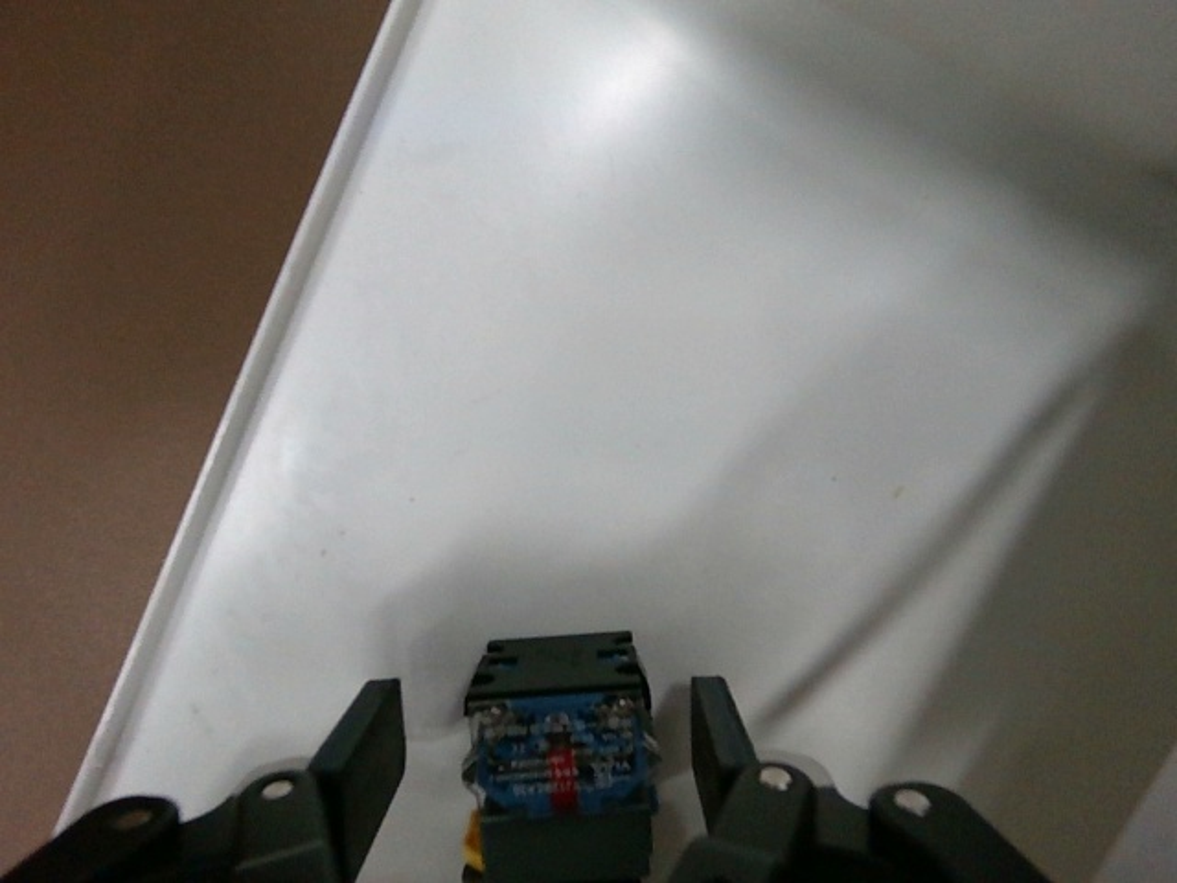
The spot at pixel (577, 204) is zero centimetres above the table.
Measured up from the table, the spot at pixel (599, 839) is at three centimetres.
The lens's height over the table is sixteen centimetres.
